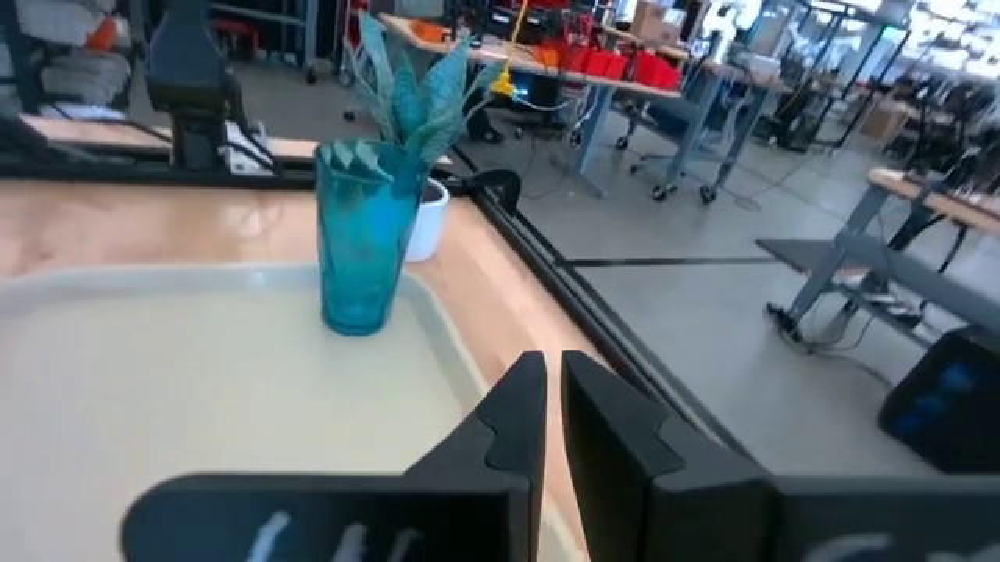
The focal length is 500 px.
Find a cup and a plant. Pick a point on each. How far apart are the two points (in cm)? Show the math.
Cup: pixel (366, 197), depth ~ 38.0 cm
Plant: pixel (414, 108), depth ~ 50.0 cm
Offset across the image ~ 11.0 cm
Depth offset = 50.0 - 38.0 = 12.0 cm
Total distance = sqrt(offset across the image**2 + depth offset**2) = sqrt(11.0**2 + 12.0**2) = 16.3 cm
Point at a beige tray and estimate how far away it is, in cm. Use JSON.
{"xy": [178, 373], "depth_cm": 36.3}
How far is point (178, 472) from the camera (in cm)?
30.1
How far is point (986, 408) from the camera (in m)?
1.634
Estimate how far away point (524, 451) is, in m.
0.063
